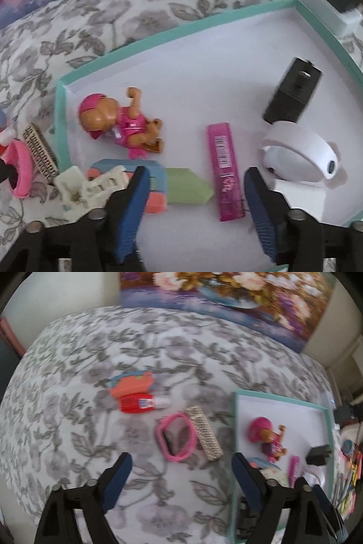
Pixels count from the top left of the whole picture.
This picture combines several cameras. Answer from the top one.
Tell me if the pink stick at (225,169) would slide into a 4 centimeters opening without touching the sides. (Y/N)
Y
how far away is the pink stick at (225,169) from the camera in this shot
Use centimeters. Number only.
16.9
